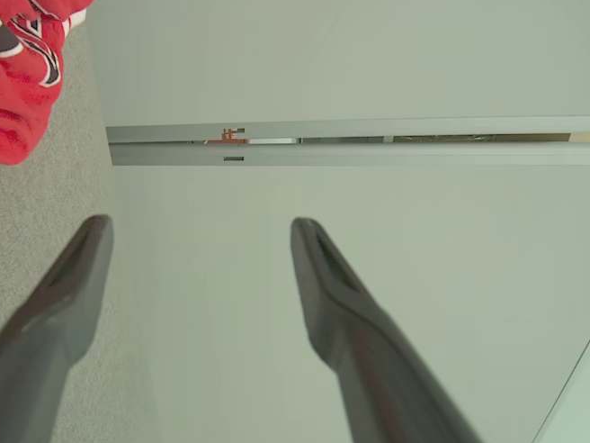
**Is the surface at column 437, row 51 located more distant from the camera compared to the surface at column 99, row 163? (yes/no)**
Yes

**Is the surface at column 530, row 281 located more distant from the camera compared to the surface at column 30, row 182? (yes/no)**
Yes

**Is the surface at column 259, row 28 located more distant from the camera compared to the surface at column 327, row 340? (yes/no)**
Yes

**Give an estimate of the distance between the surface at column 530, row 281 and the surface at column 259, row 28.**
A straight line from the surface at column 530, row 281 to the surface at column 259, row 28 would be 70.4 centimetres long.

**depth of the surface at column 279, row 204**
The surface at column 279, row 204 sits 82.2 centimetres from the camera.

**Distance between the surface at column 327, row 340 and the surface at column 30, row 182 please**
Measured in 3D, the distance from the surface at column 327, row 340 to the surface at column 30, row 182 is 22.0 centimetres.

